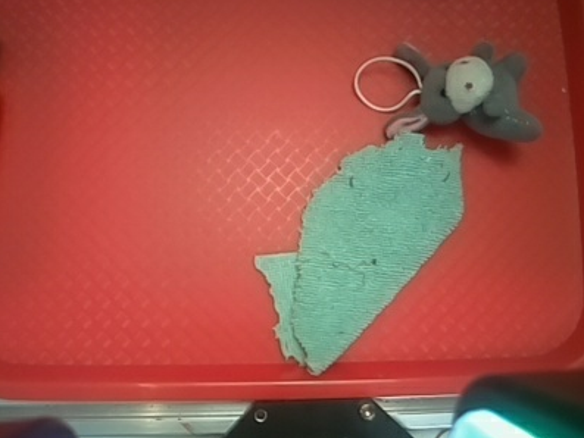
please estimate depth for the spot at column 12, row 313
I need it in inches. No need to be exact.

11in.

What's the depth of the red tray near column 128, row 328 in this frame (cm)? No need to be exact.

28cm.

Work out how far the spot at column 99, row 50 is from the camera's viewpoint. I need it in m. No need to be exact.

0.31m.

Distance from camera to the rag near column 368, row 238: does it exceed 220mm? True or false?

True.

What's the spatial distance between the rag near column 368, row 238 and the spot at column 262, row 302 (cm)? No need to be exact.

7cm.

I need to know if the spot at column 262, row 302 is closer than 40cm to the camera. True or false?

True.

